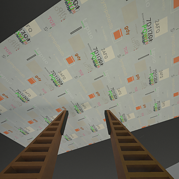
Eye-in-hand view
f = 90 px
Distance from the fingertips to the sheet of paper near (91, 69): five centimetres.
